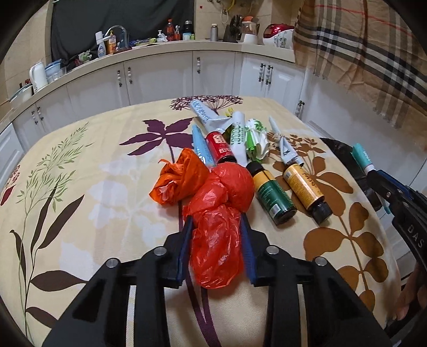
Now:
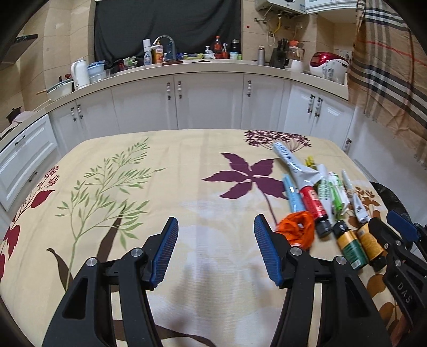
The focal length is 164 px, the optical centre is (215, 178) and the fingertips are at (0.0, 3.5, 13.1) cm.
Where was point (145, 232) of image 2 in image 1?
[68, 195]
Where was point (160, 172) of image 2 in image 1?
[89, 146]
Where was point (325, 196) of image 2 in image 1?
[238, 141]
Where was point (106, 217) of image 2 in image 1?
[46, 191]
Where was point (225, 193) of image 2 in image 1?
[133, 151]
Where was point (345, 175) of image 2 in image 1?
[273, 122]
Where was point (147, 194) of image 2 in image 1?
[76, 165]
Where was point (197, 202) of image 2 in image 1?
[110, 163]
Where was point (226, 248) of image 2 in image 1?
[124, 198]
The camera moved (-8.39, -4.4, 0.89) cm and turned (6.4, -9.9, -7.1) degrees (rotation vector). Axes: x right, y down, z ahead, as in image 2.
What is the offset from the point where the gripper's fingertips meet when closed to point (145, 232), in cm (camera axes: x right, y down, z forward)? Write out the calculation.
Match in image 1: (68, 195)
Lens distortion: too large to triangulate
Estimated depth ≈ 16.7 cm
Right of the camera ≈ -8.0 cm
Down from the camera ≈ 6.1 cm
From the fingertips = (right, down, depth) − fingertips = (-8.0, 6.1, 16.7) − (0.0, 3.5, 13.1) = (-8.0, 2.6, 3.6) cm
Between the fingers? no
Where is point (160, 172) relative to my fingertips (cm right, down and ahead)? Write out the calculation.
Match in image 1: (89, 146)
Lens distortion: too large to triangulate
Estimated depth ≈ 25.3 cm
Right of the camera ≈ -8.8 cm
Down from the camera ≈ -1.1 cm
From the fingertips = (right, down, depth) − fingertips = (-8.8, -1.1, 25.3) − (0.0, 3.5, 13.1) = (-8.8, -4.6, 12.2) cm
Between the fingers? no
